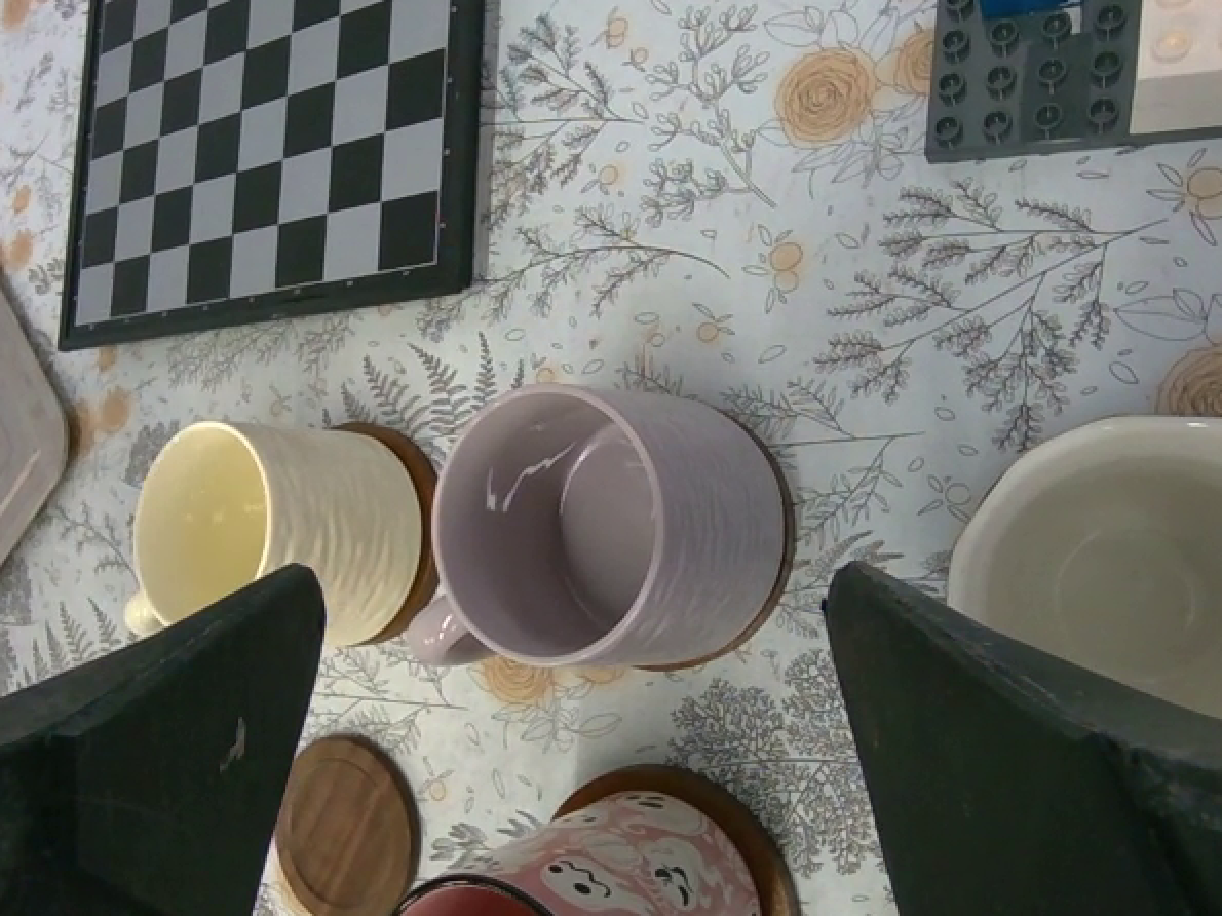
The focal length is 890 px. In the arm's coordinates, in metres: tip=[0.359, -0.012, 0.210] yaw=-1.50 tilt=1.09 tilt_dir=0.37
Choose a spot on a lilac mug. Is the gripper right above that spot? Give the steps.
Lilac mug: at (611, 530)
Spot straight below the gripper: (856, 583)
Error right in the picture: about -0.099 m
Error up in the picture: about 0.023 m
Picture right, in the arm's axes = (cos(yaw), sin(yaw)) = (cos(-1.50), sin(-1.50)) = (0.071, -0.997)
Picture up, in the arm's axes = (-sin(yaw), cos(yaw)) = (0.997, 0.071)
Move = error right * picture right + error up * picture up = -0.099 * (0.071, -0.997) + 0.023 * (0.997, 0.071) = (0.016, 0.100) m
Goal = tip + move = (0.359, -0.012) + (0.016, 0.100) = (0.375, 0.088) m
Length of the move = sqrt(0.016^2 + 0.100^2) = 0.101 m
Lined up (within 0.02 m)? 0.101 >= 0.02, so no
